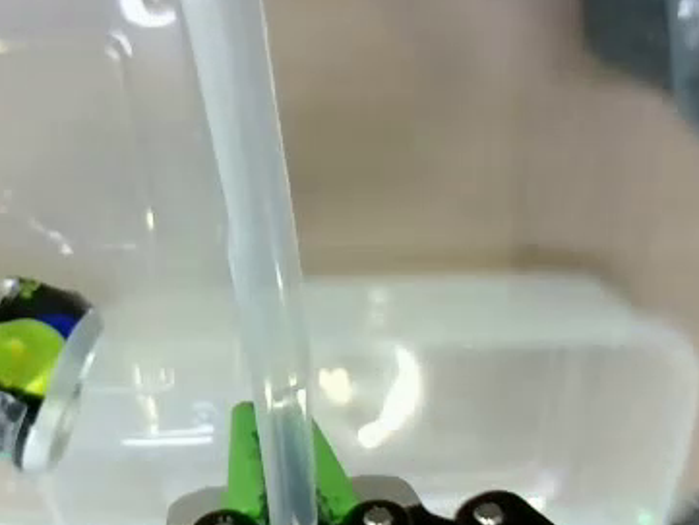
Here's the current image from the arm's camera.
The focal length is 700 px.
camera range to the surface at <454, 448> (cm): 42.7
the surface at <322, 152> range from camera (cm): 35.3
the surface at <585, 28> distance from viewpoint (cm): 33.1
